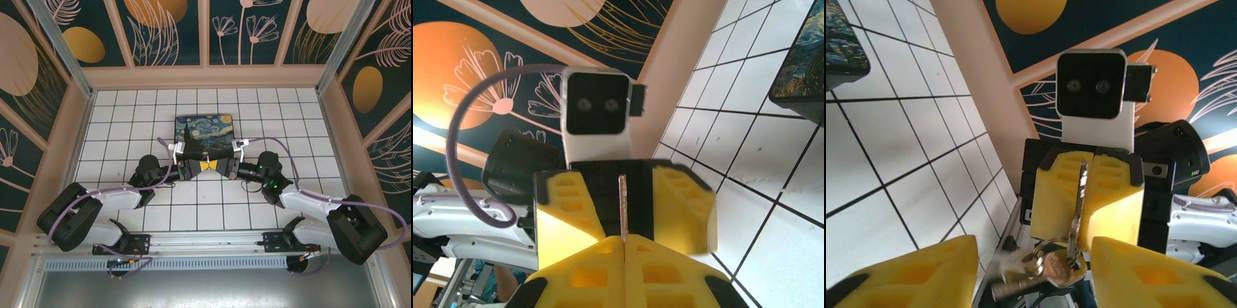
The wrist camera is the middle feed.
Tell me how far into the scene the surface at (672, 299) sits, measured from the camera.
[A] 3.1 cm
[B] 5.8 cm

B

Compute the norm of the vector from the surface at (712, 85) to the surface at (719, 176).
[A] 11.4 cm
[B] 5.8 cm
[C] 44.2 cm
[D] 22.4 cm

D

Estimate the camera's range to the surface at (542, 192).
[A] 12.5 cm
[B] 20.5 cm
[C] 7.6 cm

A

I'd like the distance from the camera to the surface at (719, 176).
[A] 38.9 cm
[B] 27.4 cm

A

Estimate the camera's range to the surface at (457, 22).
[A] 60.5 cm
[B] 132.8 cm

A

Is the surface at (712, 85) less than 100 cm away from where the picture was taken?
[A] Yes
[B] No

A

